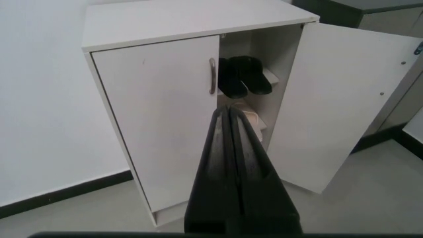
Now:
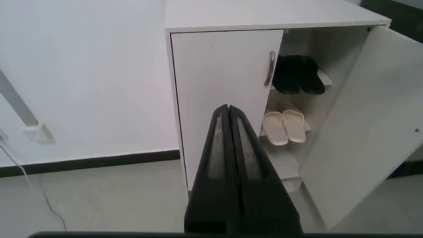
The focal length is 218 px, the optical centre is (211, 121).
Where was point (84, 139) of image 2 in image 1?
[20, 177]
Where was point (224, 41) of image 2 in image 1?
[156, 54]
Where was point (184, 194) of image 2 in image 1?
[147, 215]
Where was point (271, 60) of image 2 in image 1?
[213, 67]
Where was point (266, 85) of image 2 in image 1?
[211, 93]
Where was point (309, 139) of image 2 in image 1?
[266, 136]
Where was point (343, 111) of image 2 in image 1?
[292, 106]
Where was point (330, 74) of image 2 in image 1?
[275, 72]
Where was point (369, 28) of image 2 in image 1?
[301, 25]
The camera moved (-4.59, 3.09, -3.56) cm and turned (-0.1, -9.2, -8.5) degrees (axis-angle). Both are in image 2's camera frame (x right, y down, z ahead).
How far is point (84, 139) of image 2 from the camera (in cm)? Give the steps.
In image 1: (20, 177)
Lens distortion: small
With the camera's turn undone = (20, 177) rotated by (0.1, 9.2, 8.5) degrees = (69, 147)
Disparity in x = 69 - 84 = -15 px
Pixels from centre = 69 - 211 = -142 px
Depth = (focal length × move right - pixels from centre × move ahead) / disparity = (218 × (-4.59) - (-142) × (-3.56)) / (-15) = (-1000.62 - 505.52) / (-15) = -1506.14 / (-15) = 100.4 cm
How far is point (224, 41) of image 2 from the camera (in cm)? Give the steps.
In image 1: (156, 54)
Lens distortion: small
With the camera's turn undone = (156, 54) rotated by (0.1, 9.2, 8.5) degrees = (202, 50)
Disparity in x = 202 - 224 = -22 px
Pixels from centre = 202 - 211 = -9 px
Depth = (focal length × move right - pixels from centre × move ahead) / disparity = (218 × (-4.59) - (-9) × (-3.56)) / (-22) = (-1000.62 - 32.04) / (-22) = -1032.66 / (-22) = 46.9 cm
